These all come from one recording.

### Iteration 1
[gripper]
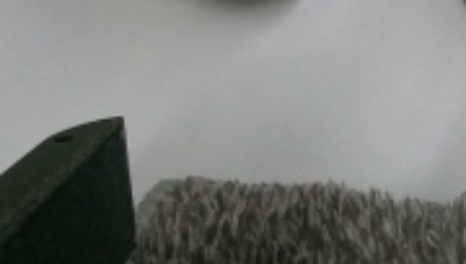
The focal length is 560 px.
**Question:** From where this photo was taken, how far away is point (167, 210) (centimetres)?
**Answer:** Roughly 12.8 centimetres.

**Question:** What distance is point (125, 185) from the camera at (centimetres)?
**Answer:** 9.9 centimetres from the camera.


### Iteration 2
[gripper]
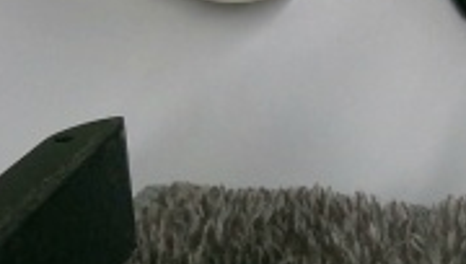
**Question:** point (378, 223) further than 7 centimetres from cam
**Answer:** Yep.


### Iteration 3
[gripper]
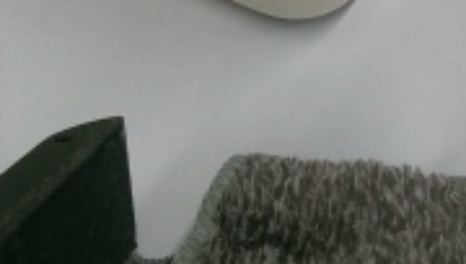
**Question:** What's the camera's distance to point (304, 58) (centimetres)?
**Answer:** 22.6 centimetres or so.

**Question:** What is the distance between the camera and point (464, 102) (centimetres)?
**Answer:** 20.9 centimetres.

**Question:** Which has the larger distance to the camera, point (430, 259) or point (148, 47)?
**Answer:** It's point (148, 47).


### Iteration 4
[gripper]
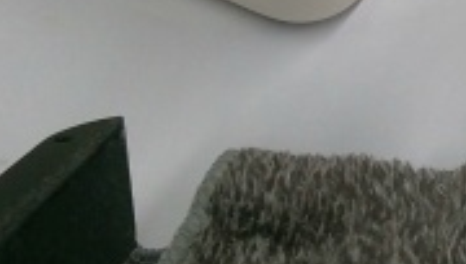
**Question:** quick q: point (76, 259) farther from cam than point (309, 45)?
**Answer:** Nope.

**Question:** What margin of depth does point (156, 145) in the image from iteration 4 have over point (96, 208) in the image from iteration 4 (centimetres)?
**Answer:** Approximately 13.0 centimetres.


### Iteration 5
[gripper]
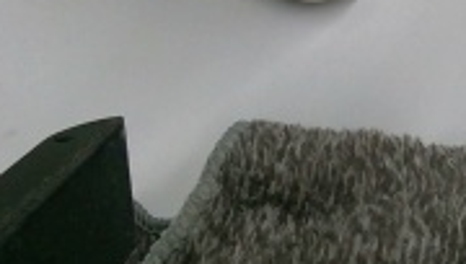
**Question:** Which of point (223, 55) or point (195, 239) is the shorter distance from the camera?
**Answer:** Point (195, 239) is in front.

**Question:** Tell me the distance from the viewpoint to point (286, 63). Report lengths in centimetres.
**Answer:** It's about 22.6 centimetres away.

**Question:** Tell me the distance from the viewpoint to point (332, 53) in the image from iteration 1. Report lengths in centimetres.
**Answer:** It's roughly 19.1 centimetres from the lens.

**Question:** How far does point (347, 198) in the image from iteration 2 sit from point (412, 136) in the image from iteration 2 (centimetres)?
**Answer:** About 5.5 centimetres.

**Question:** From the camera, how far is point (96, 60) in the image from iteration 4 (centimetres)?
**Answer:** Point (96, 60) in the image from iteration 4 sits about 24.5 centimetres away.

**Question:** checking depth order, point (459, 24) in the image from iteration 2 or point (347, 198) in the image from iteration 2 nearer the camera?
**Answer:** Point (347, 198) in the image from iteration 2 is nearer.

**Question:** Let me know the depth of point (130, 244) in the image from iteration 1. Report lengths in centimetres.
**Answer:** 11.9 centimetres or so.

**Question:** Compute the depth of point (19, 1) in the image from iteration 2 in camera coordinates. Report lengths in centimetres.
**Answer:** It's roughly 21.1 centimetres from the lens.

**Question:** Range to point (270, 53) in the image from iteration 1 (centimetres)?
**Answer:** Point (270, 53) in the image from iteration 1 sits about 19.3 centimetres away.

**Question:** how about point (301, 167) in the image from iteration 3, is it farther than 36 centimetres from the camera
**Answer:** Nope.

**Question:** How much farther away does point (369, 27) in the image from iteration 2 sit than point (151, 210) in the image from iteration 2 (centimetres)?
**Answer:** Around 6.4 centimetres deeper.

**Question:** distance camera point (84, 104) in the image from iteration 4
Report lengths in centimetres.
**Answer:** Looks like 23.5 centimetres.

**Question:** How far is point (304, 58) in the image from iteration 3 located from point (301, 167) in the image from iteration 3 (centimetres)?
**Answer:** I get 7.8 centimetres.

